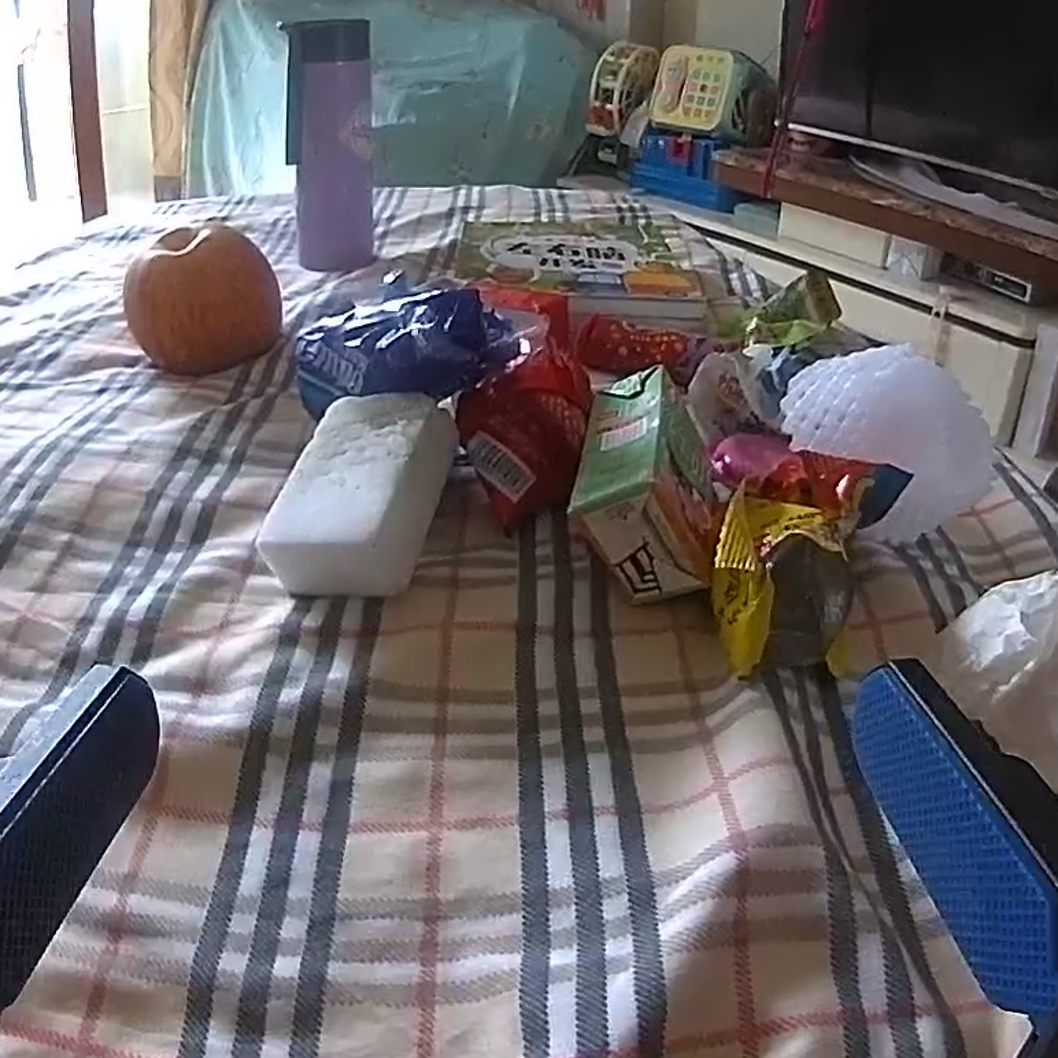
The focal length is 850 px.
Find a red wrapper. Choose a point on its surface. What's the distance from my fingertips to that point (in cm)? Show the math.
Where the fingertips would meet: pixel (498, 646), depth ≈ 13.1 cm
Red wrapper: pixel (522, 424), depth ≈ 33.7 cm
Ahead = object depth - fingertip depth = 33.7 - 13.1 = 20.6 cm
Right of the fingertips ≈ 0.9 cm
Down from the fingertips ≈ -3.5 cm
Total distance = √(ahead² + right² + down²) = √(20.6² + 0.9² + (-3.5)²) = 20.9 cm
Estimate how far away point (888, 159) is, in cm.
150.9
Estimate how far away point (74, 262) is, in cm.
65.4
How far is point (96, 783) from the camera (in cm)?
8.5
